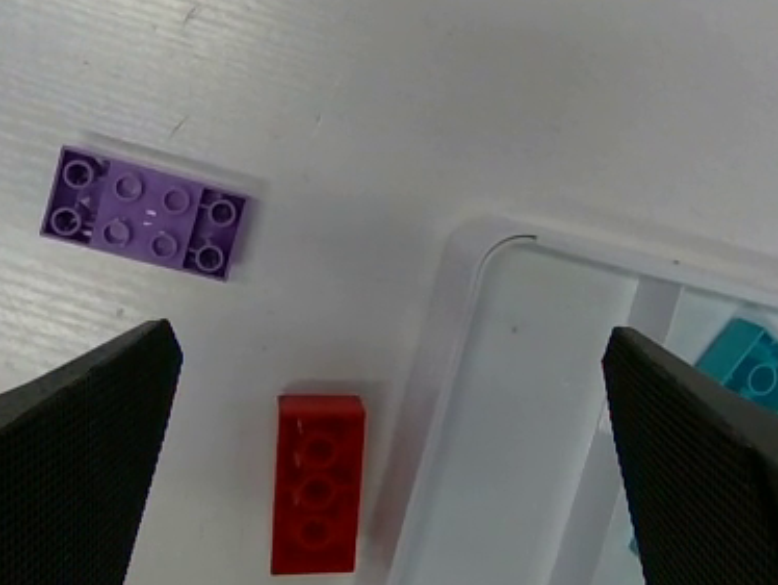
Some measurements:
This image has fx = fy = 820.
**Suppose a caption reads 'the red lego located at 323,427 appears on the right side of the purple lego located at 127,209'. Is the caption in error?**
no

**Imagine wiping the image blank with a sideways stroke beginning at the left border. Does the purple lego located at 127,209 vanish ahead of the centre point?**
yes

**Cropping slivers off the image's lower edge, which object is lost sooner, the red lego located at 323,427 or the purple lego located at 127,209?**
the red lego

